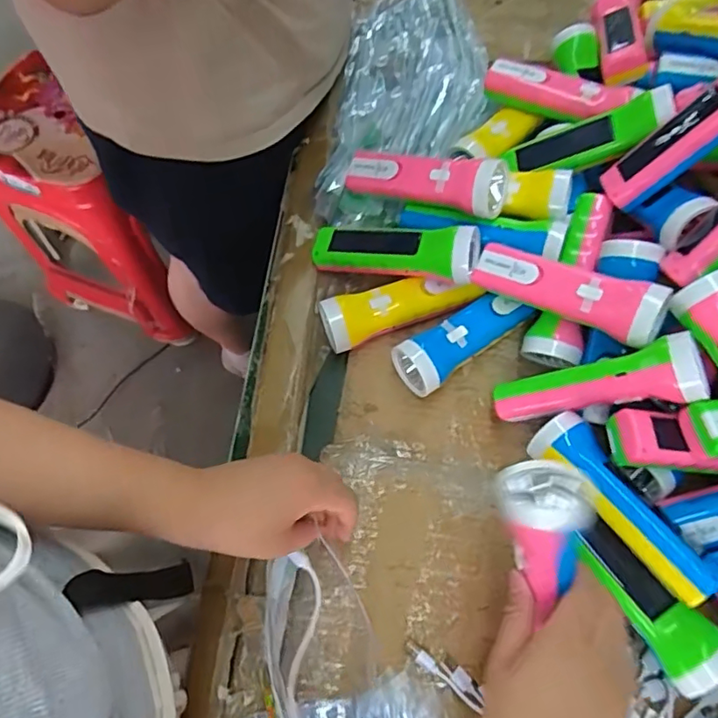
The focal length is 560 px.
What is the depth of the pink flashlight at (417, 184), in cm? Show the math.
Opposite edges: (351, 161), (508, 192)
Physical span ≈ 15.7 cm
Span in pixels = √((508 - 351)² + (192 - 161)²) = 160 px
Distance from the camera = focal length · physical span / span in pixels = 560 · 15.7 / 160 = 55.0 cm
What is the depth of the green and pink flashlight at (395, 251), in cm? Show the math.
Opposite edges: (311, 255), (479, 255)
Physical span ≈ 16.1 cm
Span in pixels = 479 - 311 = 168 px
Distance from the camera = focal length · physical span / span in pixels = 560 · 16.1 / 168 = 53.7 cm
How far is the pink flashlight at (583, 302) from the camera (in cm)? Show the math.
Opposite edges: (471, 272), (664, 320)
Physical span ≈ 17.2 cm
Span in pixels = √((664 - 471)² + (320 - 272)²) = 199 px
Distance from the camera = focal length · physical span / span in pixels = 560 · 17.2 / 199 = 48.4 cm
